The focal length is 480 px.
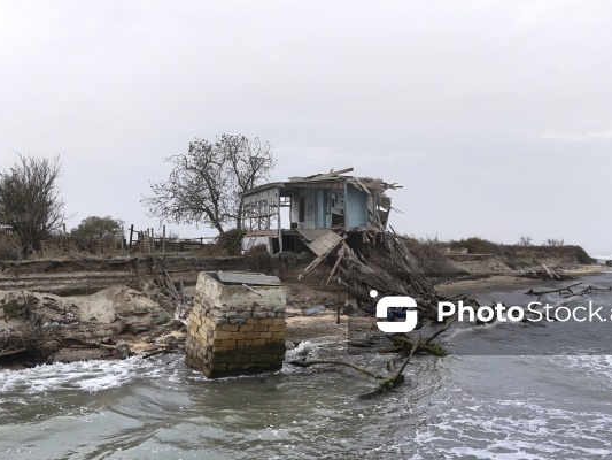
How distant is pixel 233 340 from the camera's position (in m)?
9.21

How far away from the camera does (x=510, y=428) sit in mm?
7021

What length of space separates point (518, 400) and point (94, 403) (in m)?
7.22

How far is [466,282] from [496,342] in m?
18.6

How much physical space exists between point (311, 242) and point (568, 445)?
17.0 meters

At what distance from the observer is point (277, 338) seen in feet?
31.7

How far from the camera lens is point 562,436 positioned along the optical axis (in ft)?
22.0

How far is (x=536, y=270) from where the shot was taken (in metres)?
40.0

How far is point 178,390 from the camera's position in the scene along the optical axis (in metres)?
8.59

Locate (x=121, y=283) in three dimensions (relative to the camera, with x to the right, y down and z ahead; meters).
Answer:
(-6.73, 1.95, 17.74)

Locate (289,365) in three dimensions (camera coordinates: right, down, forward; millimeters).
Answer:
(-348, 2946, 10515)

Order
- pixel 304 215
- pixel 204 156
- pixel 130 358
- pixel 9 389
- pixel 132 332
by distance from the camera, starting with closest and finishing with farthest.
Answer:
1. pixel 9 389
2. pixel 130 358
3. pixel 132 332
4. pixel 304 215
5. pixel 204 156

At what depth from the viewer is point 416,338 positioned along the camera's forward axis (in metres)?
14.5

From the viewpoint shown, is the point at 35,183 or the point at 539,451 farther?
the point at 35,183

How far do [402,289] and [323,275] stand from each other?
14.6 ft

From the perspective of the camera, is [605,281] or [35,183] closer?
[35,183]

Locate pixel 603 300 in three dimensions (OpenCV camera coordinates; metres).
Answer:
(15.34, 3.65, 24.36)

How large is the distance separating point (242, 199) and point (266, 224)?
4474mm

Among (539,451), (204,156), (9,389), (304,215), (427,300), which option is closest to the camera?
(539,451)

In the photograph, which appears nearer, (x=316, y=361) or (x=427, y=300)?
(x=316, y=361)

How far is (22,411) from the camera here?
752 centimetres

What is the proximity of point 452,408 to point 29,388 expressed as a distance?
7.42m

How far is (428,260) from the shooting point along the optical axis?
32.3m
